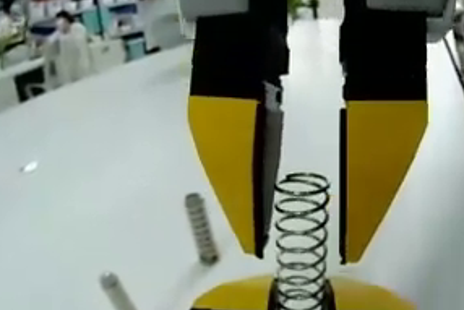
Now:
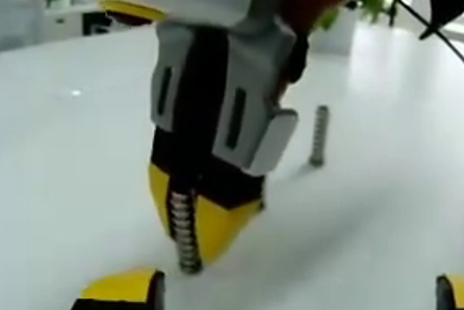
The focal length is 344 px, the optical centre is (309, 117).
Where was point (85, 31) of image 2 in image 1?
[21, 96]
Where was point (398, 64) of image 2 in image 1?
[329, 56]
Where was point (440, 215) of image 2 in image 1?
[398, 215]
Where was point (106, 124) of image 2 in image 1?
[54, 199]
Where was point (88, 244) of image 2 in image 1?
out of view
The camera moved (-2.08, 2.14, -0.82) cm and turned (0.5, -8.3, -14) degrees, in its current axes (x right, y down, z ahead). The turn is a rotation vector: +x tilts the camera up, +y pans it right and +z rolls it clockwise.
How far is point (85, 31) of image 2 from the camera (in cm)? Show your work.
Same point in image 1: (21, 96)
Lens distortion: too large to triangulate
Depth ≈ 247.0 cm
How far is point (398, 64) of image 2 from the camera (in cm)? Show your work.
Same point in image 1: (329, 56)
Lens distortion: small
Corrected for the turn = (329, 56) rotated by (-0.5, 8.3, 14) degrees = (393, 71)
Parallax in y = 71 - 64 = 7 px, too small to triangulate
Depth ≈ 90.9 cm
